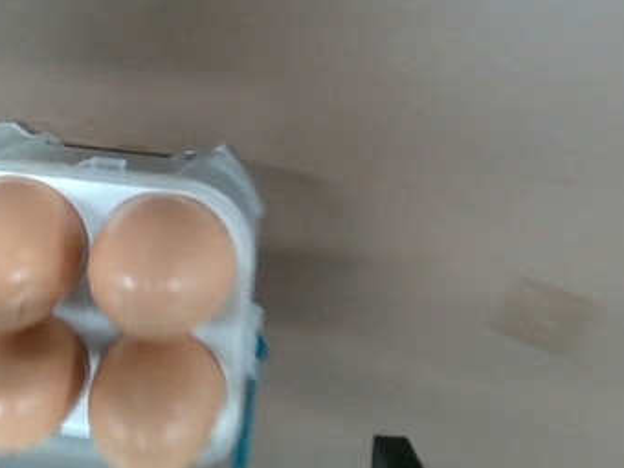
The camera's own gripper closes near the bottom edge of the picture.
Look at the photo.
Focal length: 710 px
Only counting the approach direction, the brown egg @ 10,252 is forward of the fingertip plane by 47 mm.
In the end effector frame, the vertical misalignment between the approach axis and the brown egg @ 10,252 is 37 mm up.
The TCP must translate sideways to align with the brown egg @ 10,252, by 48 mm to the left.
